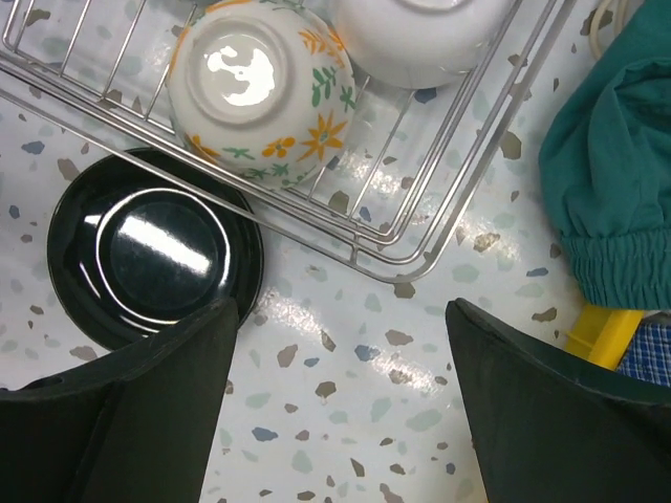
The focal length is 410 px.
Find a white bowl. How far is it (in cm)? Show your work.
Location: (262, 91)
Edge pixels: (173, 55), (350, 119)
Size in the image = √((350 - 173)² + (119 - 55)²) = 188 px
Real size ≈ 10.5 cm
Depth = focal length × real size / size in the image = 410 × 10.5 / 188 = 22.9 cm
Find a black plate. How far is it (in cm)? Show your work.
Location: (143, 252)
Edge pixels: (51, 223), (246, 316)
Size in the image = √((246 - 51)² + (316 - 223)²) = 216 px
Real size ≈ 14.8 cm
Depth = focal length × real size / size in the image = 410 × 14.8 / 216 = 28.1 cm
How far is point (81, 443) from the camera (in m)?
0.062
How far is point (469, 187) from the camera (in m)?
0.297
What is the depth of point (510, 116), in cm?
29.0
